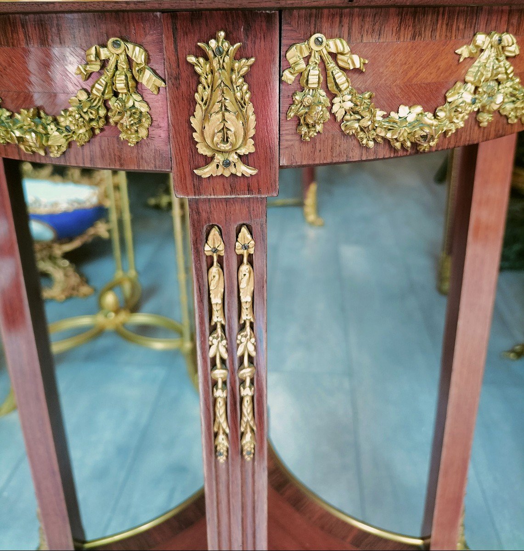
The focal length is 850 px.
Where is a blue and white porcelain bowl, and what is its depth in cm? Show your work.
Location: (61, 208)
Endpoints: (27, 207), (104, 210)
Span in the image = √((104 − 27)² + (210 − 207)²) = 77 px
Physical span ≈ 13.0 cm
Distance from the camera = focal length × physical span ÷ span in the image = 850 × 13.0 ÷ 77 = 143.5 cm
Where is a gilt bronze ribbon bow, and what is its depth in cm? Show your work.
Location: (121, 60)
Endpoints: (86, 54), (163, 81)
Span in the image = √((163 − 86)² + (81 − 54)²) = 82 px
Physical span ≈ 5.0 cm
Distance from the camera = focal length × physical span ÷ span in the image = 850 × 5.0 ÷ 82 = 51.8 cm
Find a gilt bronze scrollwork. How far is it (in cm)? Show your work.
Location: (246, 341)
Endpoints: (245, 226), (248, 459)
Span in the image = √((248 − 245)² + (459 − 226)²) = 233 px
Physical span ≈ 16.8 cm
Distance from the camera = focal length × physical span ÷ span in the image = 850 × 16.8 ÷ 233 = 61.3 cm
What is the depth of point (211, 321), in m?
0.611
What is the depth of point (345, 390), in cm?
125.0
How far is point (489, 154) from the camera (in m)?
0.711
